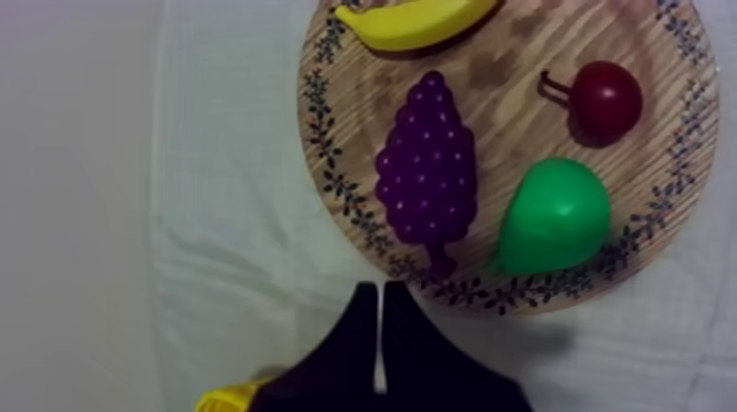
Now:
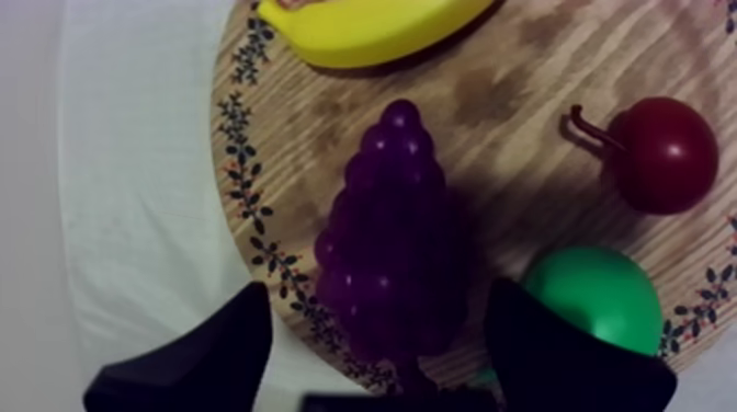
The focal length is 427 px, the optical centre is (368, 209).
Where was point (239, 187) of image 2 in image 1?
[317, 135]
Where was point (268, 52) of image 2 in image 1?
[341, 41]
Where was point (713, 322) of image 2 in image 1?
[663, 228]
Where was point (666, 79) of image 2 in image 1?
[612, 54]
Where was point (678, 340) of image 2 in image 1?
[636, 241]
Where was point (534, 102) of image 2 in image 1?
[521, 72]
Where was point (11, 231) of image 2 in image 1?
[108, 181]
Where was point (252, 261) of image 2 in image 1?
[323, 189]
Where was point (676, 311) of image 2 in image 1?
[631, 218]
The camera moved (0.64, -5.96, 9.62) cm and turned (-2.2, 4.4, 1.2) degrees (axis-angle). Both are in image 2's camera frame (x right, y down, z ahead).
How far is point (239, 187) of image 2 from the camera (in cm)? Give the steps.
In image 1: (317, 135)
Lens distortion: small
Without the rotation = (317, 135) rotated by (2.2, -4.4, -1.2) degrees = (281, 118)
Disparity in y = 118 − 187 = -69 px
Pixels from centre = 118 − 209 = -91 px
Depth = (focal length × move down − pixels from centre × move ahead) / disparity = (427 × (-5.96) − (-91) × 9.62) / (-69) = (-2544.92 − (-875.42)) / (-69) = -1669.5 / (-69) = 24.2 cm
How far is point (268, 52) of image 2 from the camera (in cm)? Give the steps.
In image 1: (341, 41)
Lens distortion: too large to triangulate
Depth ≈ 22.0 cm
